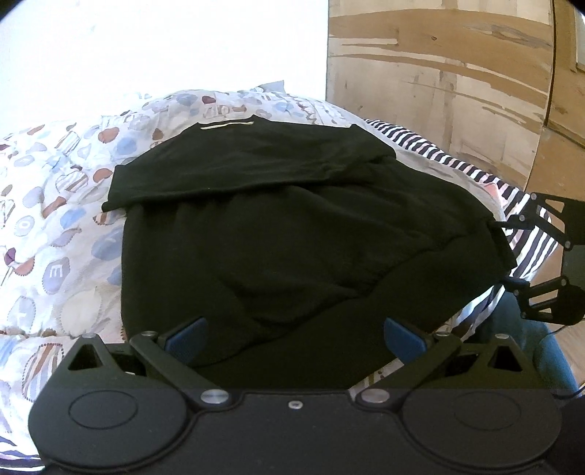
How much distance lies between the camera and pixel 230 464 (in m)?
0.04

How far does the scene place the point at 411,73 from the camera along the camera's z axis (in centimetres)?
90.7

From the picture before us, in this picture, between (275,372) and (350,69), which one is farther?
(350,69)

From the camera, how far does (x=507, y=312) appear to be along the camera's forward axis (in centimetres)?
33.1

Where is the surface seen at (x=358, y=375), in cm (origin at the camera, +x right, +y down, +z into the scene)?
(4.8, 9.5, 19.4)

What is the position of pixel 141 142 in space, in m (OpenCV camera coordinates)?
(-0.370, -0.266, 0.543)

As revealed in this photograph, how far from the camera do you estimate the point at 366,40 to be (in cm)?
104.8

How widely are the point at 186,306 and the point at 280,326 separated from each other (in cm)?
8.5

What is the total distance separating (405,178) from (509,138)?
637 millimetres

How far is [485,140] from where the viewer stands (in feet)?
2.36

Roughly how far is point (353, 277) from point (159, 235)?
0.735ft

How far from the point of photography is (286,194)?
348 mm

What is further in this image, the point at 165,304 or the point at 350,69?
the point at 350,69

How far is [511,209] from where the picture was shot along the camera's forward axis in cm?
44.3

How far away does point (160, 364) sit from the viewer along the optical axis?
0.236 feet

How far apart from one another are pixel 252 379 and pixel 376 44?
1.45 meters

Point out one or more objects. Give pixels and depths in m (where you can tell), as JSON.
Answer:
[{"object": "black garment", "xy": [293, 227], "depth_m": 0.305}, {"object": "striped sheet", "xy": [512, 205], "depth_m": 0.449}, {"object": "patterned bedspread", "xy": [55, 227]}]

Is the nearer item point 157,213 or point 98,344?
point 98,344
